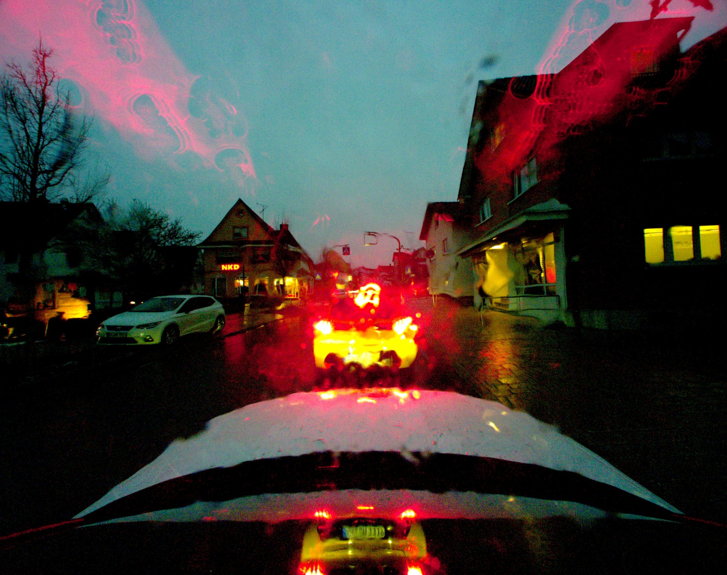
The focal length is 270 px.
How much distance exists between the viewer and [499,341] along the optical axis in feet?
21.9

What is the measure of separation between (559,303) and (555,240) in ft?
6.55

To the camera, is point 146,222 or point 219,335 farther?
point 146,222

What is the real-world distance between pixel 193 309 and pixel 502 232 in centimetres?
1116

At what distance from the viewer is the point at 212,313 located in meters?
9.90

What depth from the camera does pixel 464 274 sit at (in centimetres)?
2116

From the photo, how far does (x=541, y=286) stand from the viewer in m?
9.57

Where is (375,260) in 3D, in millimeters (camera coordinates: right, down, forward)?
(615, -2064, 22408)

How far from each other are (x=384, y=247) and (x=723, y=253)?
17116 mm

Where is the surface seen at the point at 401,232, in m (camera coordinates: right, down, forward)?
(2.66, -4.27, 21.93)

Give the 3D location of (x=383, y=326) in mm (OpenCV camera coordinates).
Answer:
(239, 638, 4331)

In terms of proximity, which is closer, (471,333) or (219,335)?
(471,333)

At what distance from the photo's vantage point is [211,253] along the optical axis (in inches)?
1338

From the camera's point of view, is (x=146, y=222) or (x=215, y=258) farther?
(x=215, y=258)

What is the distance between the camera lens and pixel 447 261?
899 inches

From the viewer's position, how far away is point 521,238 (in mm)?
10852

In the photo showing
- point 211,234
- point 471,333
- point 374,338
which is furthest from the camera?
point 211,234

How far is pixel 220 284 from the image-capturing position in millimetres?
33597

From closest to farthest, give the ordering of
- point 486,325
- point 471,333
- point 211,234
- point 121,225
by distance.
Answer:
point 471,333
point 486,325
point 121,225
point 211,234

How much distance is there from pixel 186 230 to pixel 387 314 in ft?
52.2

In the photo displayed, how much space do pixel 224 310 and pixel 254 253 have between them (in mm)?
26013

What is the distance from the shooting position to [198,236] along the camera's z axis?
16.6 m

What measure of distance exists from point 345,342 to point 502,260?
1194 centimetres
